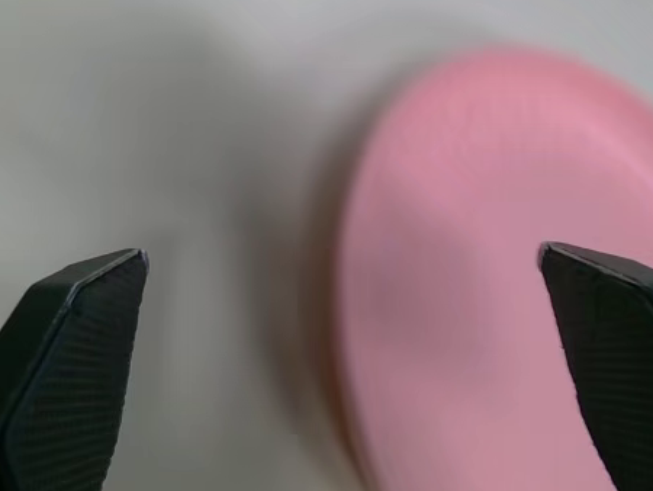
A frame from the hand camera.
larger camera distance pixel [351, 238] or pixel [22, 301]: pixel [351, 238]
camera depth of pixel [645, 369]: 7.5 cm
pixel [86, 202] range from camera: 12.6 cm
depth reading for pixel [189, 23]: 15.6 cm
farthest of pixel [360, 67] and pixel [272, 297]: pixel [360, 67]
